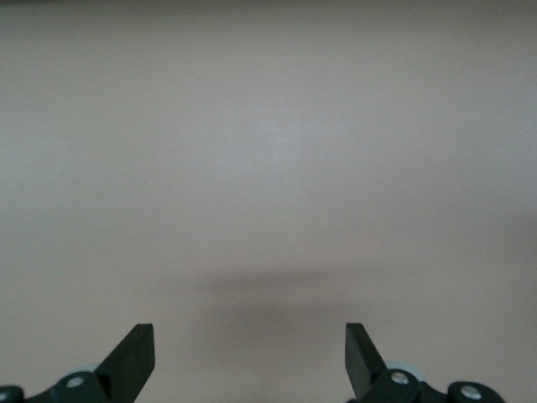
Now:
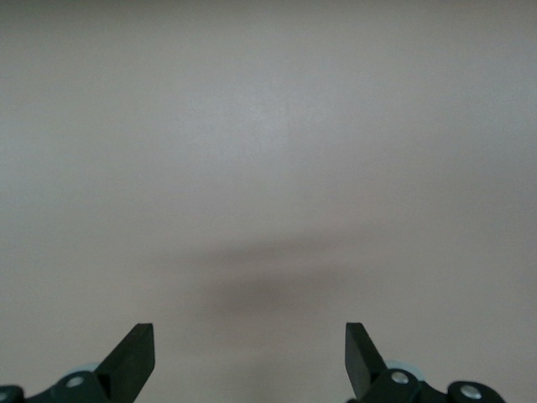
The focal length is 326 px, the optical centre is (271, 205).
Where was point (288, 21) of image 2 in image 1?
[306, 39]
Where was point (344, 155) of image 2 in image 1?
[357, 172]
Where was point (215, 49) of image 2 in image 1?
[233, 63]
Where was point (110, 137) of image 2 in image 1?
[125, 144]
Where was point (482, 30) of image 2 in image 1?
[501, 53]
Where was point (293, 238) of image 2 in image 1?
[301, 255]
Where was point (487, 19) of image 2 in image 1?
[506, 43]
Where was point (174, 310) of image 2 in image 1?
[176, 322]
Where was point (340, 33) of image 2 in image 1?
[357, 51]
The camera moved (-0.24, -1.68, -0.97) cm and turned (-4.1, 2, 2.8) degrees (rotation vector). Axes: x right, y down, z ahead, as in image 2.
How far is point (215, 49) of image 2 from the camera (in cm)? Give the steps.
In image 1: (233, 63)
Lens distortion: small
With the camera's turn undone = (233, 63) rotated by (4.1, -2, -2.8) degrees = (212, 36)
Disparity in y = 36 - 49 = -13 px
Pixels from centre = 36 - 205 = -169 px
Depth = (focal length × move down - pixels from centre × move ahead) / disparity = (326 × (-1.68) - (-169) × (-0.97)) / (-13) = (-547.68 - 163.93) / (-13) = -711.61 / (-13) = 54.7 cm
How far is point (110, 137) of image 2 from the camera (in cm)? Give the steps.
In image 1: (125, 144)
Lens distortion: small
With the camera's turn undone = (125, 144) rotated by (4.1, -2, -2.8) degrees = (105, 126)
Disparity in y = 126 - 137 = -11 px
Pixels from centre = 126 - 205 = -79 px
Depth = (focal length × move down - pixels from centre × move ahead) / disparity = (326 × (-1.68) - (-79) × (-0.97)) / (-11) = (-547.68 - 76.63) / (-11) = -624.31 / (-11) = 56.8 cm
